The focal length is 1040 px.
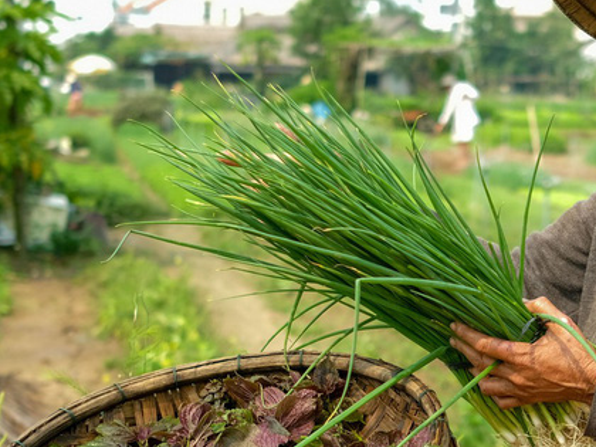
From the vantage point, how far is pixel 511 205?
10.5 metres

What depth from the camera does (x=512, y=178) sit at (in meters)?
12.8

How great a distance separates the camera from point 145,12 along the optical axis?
61.1ft

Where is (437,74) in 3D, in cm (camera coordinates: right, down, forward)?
(284, -302, 2122)

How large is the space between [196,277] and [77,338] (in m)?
1.54

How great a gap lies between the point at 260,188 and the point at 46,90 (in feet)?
20.7

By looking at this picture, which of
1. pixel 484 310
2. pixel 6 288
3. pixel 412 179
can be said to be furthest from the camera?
pixel 6 288

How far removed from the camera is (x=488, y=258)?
139cm

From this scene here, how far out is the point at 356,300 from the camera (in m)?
1.14

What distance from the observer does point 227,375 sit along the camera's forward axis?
1533mm

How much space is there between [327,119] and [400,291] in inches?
16.0

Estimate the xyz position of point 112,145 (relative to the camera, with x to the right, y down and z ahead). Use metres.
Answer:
(-2.53, -1.07, 15.22)

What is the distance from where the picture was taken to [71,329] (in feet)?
20.2

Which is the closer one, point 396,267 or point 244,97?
point 396,267

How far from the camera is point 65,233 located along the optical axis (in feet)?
26.1

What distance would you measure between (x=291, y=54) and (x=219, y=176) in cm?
1906

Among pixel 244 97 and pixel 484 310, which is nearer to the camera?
pixel 484 310

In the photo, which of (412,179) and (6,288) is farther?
(6,288)

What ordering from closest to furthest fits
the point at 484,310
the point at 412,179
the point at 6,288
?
1. the point at 484,310
2. the point at 412,179
3. the point at 6,288

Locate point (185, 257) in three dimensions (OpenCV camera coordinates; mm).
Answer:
(-802, 254, 7786)

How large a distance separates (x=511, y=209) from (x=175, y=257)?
3.69m

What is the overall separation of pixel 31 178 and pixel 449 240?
21.8 feet

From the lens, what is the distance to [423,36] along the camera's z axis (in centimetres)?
2378
